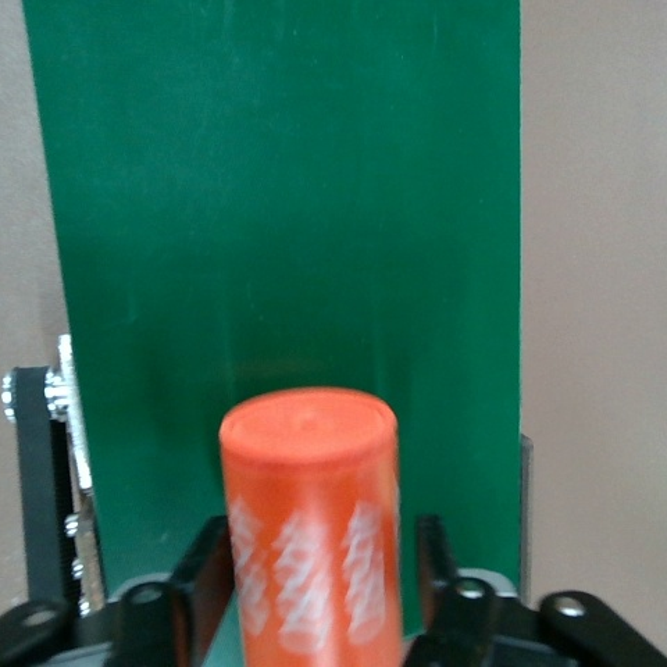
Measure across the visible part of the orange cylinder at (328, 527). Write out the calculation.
Actual span ≈ 4.1 cm
Opposite edges: (230, 530), (397, 526)
Apparent span = √((397 − 230)² + (530 − 526)²) = 167 px
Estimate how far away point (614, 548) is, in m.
0.326
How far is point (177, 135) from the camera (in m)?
0.152
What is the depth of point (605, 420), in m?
0.309
